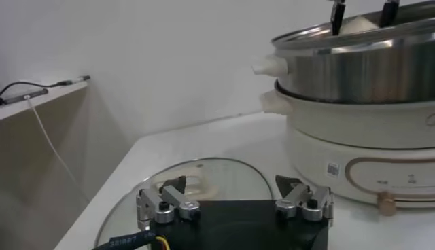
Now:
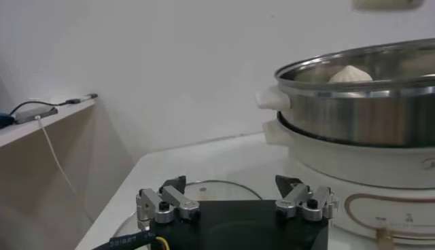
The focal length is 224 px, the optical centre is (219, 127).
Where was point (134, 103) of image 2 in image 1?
[129, 84]
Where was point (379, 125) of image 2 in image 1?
[382, 80]
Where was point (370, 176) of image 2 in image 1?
[372, 137]
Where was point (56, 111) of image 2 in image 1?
[46, 92]
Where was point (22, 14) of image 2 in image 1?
out of view
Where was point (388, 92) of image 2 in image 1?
[391, 41]
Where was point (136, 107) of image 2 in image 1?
[131, 88]
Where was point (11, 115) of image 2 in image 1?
[1, 95]
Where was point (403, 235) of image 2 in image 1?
[404, 197]
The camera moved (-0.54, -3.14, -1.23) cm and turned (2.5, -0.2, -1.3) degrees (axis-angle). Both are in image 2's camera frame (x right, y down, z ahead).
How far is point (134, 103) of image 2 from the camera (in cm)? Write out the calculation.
Same point in image 1: (129, 84)
Lens distortion: small
Without the rotation = (129, 84) rotated by (-2.5, 0.2, 1.3) degrees = (131, 92)
Shift in y = 92 − 103 = -11 px
Pixels from centre = 92 − 127 = -35 px
Depth = (focal length × move down − pixels from centre × move ahead) / shift = (224 × (-3.14) − (-35) × (-1.23)) / (-11) = (-703.36 − 43.05) / (-11) = -746.41 / (-11) = 67.9 cm
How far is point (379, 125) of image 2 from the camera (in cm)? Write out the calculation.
Same point in image 1: (382, 80)
Lens distortion: small
Without the rotation = (382, 80) rotated by (-2.5, 0.2, 1.3) degrees = (383, 94)
Shift in y = 94 − 125 = -31 px
Pixels from centre = 94 − 127 = -33 px
Depth = (focal length × move down − pixels from centre × move ahead) / shift = (224 × (-3.14) − (-33) × (-1.23)) / (-31) = (-703.36 − 40.59) / (-31) = -743.95 / (-31) = 24.0 cm
